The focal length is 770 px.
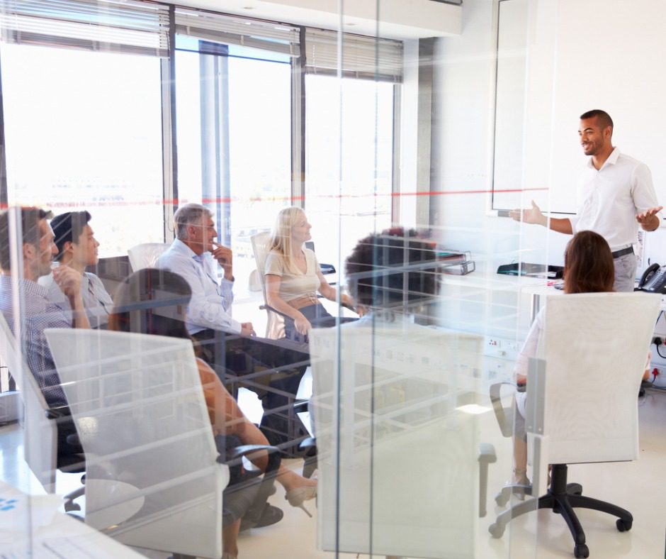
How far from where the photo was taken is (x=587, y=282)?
100 inches

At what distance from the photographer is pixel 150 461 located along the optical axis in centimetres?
151

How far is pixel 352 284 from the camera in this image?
4.24ft

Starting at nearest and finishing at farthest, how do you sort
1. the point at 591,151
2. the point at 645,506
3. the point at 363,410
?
the point at 363,410, the point at 645,506, the point at 591,151

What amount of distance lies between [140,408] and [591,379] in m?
1.46

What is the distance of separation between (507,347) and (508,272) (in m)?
0.15

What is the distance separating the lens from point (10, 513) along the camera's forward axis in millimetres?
1564

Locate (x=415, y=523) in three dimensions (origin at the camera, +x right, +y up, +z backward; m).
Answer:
(0.15, -0.43, -1.38)

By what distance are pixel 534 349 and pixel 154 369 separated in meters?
0.87

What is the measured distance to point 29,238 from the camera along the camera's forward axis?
1708mm

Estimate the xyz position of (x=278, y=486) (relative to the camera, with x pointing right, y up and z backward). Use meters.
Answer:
(-0.10, -0.38, -1.43)

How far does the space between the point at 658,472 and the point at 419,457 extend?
83.1 inches

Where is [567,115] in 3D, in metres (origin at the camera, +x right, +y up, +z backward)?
(1.34, 0.93, -4.43)

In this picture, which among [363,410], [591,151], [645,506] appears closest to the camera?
[363,410]

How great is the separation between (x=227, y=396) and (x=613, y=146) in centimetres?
291

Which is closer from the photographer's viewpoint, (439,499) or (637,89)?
(439,499)

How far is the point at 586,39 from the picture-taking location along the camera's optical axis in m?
4.29

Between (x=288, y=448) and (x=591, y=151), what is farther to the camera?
(x=591, y=151)

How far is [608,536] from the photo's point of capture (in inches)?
101

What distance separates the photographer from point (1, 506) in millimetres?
1598

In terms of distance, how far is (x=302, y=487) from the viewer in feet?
4.65

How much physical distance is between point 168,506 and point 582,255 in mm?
1655

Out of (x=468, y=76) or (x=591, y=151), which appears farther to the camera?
(x=591, y=151)
